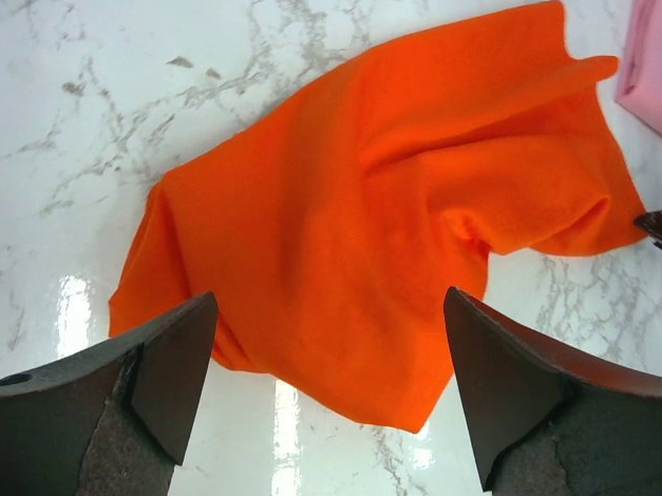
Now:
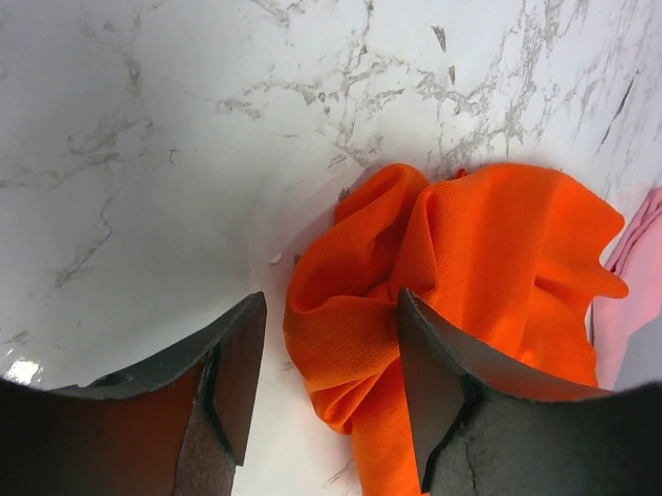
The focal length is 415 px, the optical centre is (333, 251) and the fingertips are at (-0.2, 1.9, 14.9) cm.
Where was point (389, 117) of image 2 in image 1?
[174, 139]
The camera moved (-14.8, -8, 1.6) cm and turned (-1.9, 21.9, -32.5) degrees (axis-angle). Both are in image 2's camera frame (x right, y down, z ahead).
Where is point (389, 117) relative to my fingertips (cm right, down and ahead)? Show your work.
In image 1: (174, 139)
Lens distortion: small
Corrected for the turn = (174, 139) rotated by (1.9, -21.9, 32.5) degrees = (78, -36)
Shift in x = 78 - 389 = -311 px
Pixels from centre = 78 - 333 = -255 px
Depth = (focal length * move right - pixels from centre * move ahead) / shift = (415 * (-14.8) - (-255) * 1.6) / (-311) = (-6142 - (-408)) / (-311) = -5734 / (-311) = 18.4 cm
Right of the camera = (x - centre x) * depth / focal length = (389 - 333) * 18.4 / 415 = 2.5 cm
Down from the camera = (y - centre y) * depth / focal length = (117 - 251) * 18.4 / 415 = -5.9 cm
Offset = (right, down, depth) - fingertips = (2.5, -5.9, 18.4) - (-0.2, 1.9, 14.9) = (2.7, -7.8, 3.5) cm
Between the fingers? no
